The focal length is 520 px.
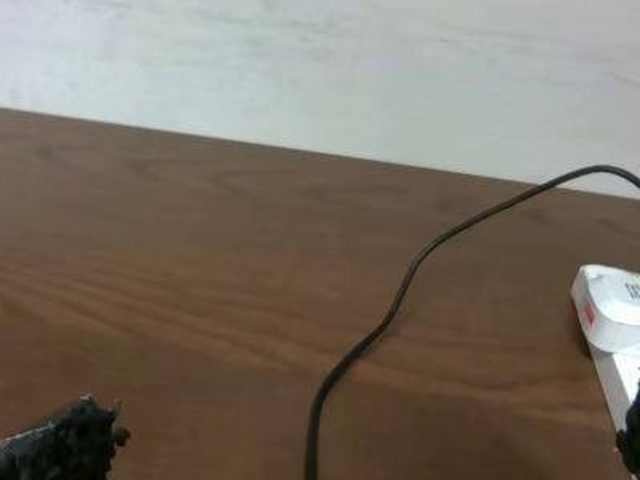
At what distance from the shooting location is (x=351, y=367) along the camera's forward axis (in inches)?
12.79

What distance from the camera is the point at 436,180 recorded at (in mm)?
570

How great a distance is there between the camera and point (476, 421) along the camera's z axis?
290mm

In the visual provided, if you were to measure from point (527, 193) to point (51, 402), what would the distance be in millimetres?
471

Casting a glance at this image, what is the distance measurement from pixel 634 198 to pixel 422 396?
0.41 meters

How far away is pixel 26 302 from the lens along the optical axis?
1.223ft

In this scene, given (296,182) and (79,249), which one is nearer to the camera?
(79,249)

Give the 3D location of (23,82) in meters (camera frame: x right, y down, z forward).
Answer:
(-0.367, -0.196, 0.671)

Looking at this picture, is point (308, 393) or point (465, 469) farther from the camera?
point (308, 393)

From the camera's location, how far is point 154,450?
0.893ft

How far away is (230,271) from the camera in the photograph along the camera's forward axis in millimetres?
411

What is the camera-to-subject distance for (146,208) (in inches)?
19.40

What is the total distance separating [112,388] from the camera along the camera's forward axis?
308mm

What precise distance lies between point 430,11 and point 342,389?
1.312 ft

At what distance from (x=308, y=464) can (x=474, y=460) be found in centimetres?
8.8

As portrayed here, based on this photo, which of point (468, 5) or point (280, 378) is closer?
point (280, 378)

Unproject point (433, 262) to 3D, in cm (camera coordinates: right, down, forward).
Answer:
(9.6, 1.9, 43.0)

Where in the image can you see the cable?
(375, 329)
